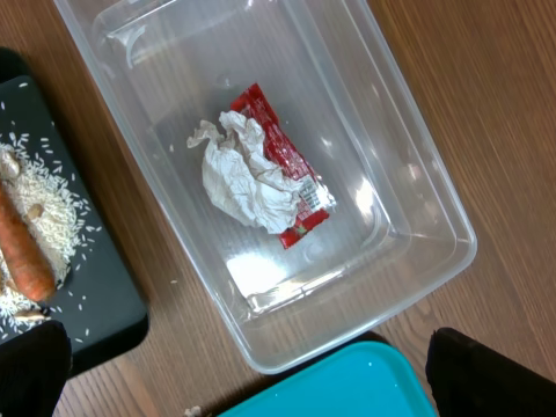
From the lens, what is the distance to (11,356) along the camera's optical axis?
0.070m

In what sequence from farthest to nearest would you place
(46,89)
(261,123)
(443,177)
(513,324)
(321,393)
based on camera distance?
(513,324), (321,393), (46,89), (261,123), (443,177)

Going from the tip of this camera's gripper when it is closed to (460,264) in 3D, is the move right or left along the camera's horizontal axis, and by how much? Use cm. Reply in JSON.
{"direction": "right", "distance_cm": 13.7}

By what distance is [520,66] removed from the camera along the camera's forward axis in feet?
1.314

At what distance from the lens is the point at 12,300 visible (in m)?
0.318

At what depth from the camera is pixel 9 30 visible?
0.320 m

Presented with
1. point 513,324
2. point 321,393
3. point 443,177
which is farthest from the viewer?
point 513,324

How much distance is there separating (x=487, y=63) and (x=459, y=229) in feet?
0.704

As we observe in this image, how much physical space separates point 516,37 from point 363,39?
0.221 meters

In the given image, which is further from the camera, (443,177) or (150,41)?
(150,41)

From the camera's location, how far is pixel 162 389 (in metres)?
0.347

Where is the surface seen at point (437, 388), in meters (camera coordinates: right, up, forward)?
(0.039, -0.044, 0.094)

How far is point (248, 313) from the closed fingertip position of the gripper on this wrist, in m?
0.273

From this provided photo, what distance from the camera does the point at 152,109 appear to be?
1.107 ft

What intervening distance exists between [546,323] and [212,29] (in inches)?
17.73

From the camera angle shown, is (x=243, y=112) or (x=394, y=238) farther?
(x=394, y=238)

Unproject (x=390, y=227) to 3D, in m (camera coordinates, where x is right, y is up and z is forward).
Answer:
(0.110, -0.019, 0.378)

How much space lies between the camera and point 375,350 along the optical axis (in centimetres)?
37.3

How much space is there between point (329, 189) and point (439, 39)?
188mm

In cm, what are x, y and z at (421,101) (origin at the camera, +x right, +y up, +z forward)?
(14.1, 10.7, 38.4)

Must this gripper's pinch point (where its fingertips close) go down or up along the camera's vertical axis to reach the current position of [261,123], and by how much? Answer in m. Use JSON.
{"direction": "up", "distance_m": 0.102}

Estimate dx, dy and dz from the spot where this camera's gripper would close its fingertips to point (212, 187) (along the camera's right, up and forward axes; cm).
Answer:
(-4.5, 5.1, 20.4)

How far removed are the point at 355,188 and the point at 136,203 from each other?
208 mm

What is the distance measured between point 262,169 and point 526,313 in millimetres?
324

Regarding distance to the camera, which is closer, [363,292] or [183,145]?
[183,145]

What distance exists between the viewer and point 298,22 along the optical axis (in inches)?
14.00

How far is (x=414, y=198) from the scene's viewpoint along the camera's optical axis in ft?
1.119
